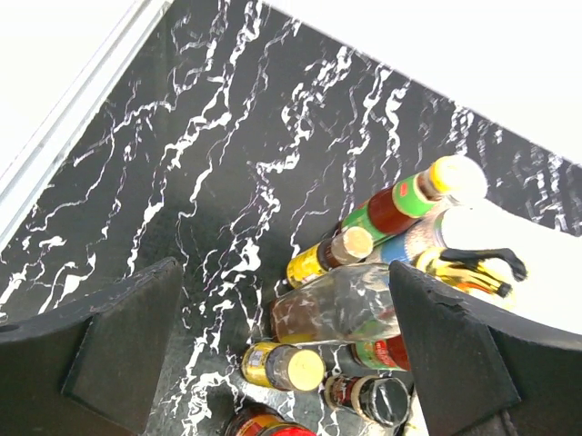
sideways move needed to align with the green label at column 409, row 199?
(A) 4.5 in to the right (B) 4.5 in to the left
A
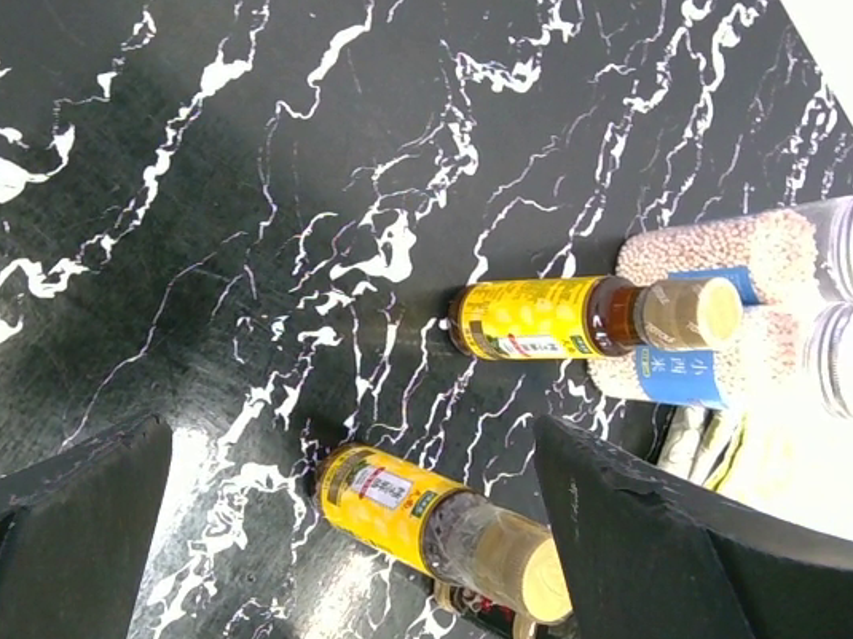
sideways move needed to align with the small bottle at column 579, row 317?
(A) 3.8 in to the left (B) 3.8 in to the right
B
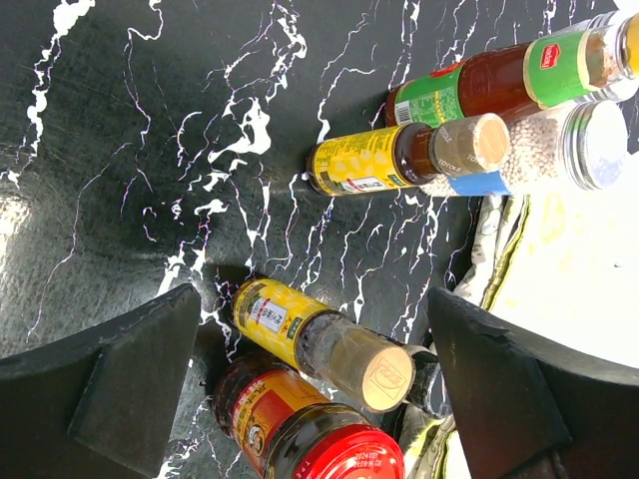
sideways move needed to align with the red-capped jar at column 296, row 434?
0.4 in to the left
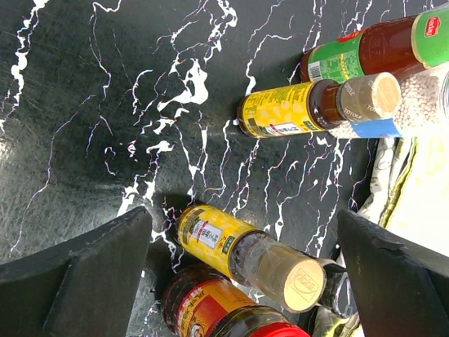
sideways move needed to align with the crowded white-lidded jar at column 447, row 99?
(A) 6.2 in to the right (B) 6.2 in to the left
A
